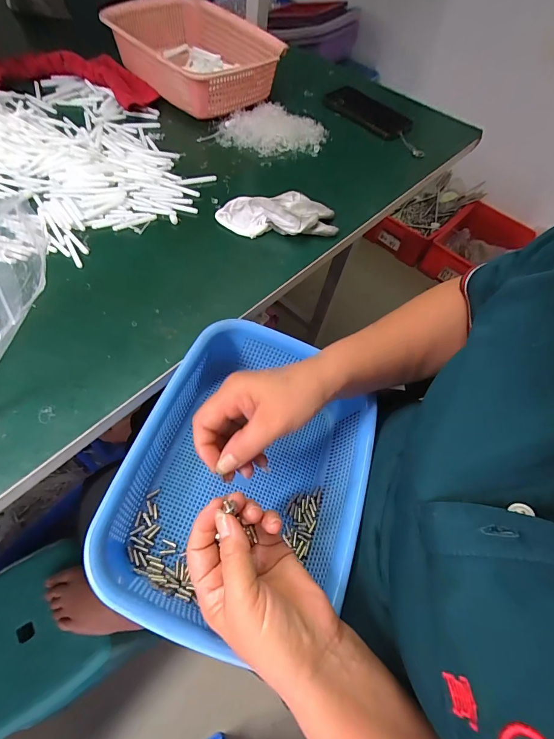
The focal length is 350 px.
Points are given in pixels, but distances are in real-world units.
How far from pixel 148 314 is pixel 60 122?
0.415 metres

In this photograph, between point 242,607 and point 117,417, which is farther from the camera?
point 117,417

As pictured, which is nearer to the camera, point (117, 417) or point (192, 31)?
point (117, 417)

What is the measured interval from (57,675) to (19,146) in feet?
2.689

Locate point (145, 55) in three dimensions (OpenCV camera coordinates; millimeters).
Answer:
(-207, -485, 549)

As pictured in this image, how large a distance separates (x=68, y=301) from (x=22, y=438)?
162mm

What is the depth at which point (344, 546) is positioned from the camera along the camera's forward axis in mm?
301

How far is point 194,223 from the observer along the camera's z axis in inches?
18.60

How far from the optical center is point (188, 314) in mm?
391

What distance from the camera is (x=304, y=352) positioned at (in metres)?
0.403

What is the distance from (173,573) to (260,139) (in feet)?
1.985

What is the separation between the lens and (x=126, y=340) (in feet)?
1.182

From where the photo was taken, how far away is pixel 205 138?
1.866 feet

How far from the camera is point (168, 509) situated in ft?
1.089

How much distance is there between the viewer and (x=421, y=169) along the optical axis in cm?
62.2

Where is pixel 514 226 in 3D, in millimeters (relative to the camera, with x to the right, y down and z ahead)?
(1004, -603, 1596)

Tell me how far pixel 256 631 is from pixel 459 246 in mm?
1732

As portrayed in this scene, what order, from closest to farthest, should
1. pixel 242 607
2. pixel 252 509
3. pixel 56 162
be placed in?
pixel 242 607 → pixel 252 509 → pixel 56 162

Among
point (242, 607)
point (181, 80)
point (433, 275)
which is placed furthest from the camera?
point (433, 275)

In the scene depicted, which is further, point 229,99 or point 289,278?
point 229,99

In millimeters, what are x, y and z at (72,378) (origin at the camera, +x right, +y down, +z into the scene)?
(-203, 11, 329)

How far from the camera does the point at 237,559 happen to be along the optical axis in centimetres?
22.6

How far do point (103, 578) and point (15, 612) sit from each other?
1.724 ft
